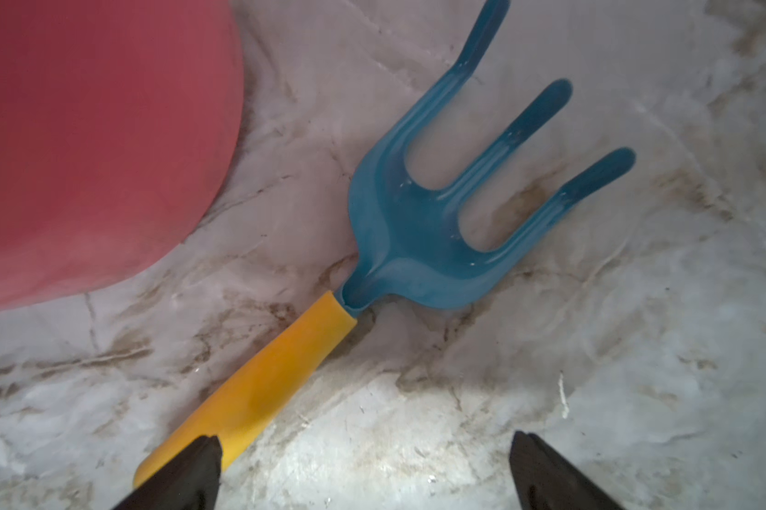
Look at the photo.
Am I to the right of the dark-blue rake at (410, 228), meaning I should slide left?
Nope.
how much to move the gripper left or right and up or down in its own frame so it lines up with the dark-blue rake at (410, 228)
0.016 meters right and 0.048 meters up.
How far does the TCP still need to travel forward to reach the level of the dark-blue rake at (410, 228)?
About 0.054 meters.
